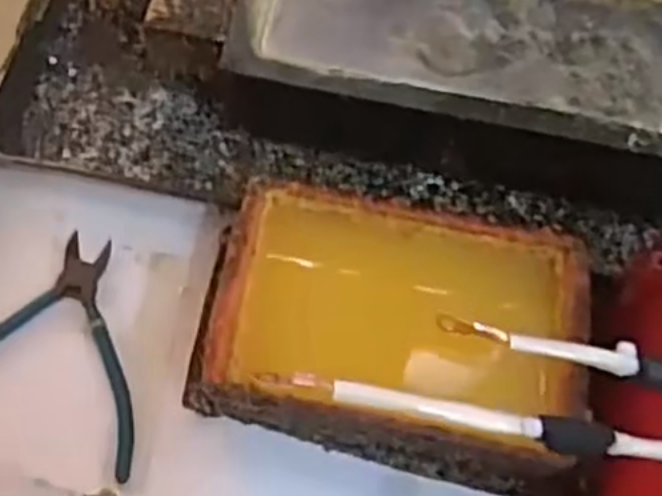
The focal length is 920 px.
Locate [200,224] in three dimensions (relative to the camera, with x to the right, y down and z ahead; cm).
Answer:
(-8.4, -1.5, 58.7)

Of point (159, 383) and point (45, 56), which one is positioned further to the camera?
point (45, 56)

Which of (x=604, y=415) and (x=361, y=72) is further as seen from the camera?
(x=361, y=72)

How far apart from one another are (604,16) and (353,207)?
0.212 metres

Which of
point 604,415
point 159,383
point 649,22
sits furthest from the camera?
point 649,22

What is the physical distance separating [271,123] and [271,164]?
3.1cm

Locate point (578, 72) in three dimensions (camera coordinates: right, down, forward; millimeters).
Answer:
(153, -109, 571)

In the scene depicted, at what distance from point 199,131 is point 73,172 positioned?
0.290ft

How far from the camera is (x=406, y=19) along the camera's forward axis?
1.912 feet

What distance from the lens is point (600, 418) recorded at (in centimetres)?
48.9

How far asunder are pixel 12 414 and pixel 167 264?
12.7 centimetres

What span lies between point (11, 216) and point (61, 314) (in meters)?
0.071

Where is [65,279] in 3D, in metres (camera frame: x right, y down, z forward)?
(-0.164, 0.019, 0.559)

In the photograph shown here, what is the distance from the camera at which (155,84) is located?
627mm

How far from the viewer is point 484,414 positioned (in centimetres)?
38.3

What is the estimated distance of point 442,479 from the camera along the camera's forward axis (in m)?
0.534

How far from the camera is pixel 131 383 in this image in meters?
0.537

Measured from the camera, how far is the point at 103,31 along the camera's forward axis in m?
0.643

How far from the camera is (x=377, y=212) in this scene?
53.8 centimetres

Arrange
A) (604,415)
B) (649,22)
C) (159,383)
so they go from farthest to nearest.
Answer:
1. (649,22)
2. (159,383)
3. (604,415)

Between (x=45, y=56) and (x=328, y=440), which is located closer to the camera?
(x=328, y=440)

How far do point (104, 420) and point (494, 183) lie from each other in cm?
29.3

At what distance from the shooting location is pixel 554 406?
50.1 centimetres
